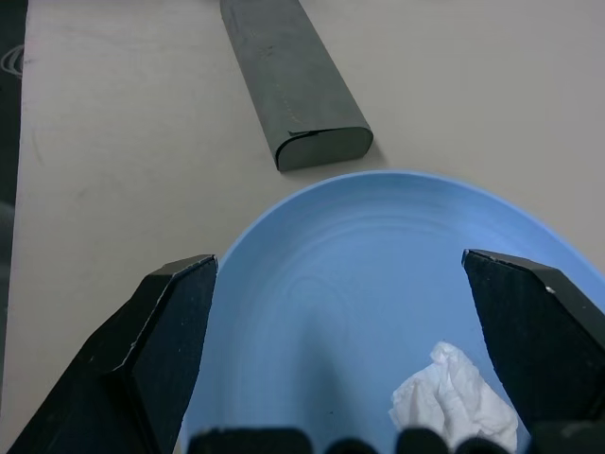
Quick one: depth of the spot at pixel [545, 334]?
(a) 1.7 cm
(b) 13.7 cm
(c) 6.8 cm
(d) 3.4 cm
c
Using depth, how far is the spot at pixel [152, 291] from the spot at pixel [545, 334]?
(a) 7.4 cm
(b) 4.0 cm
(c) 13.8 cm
a
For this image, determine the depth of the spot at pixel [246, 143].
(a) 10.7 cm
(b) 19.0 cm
b
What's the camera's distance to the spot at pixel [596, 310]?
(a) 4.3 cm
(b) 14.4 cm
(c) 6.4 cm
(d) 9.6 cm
c
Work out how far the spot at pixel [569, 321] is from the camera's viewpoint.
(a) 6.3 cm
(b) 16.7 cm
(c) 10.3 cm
a
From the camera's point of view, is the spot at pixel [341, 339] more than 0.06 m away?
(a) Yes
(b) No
a
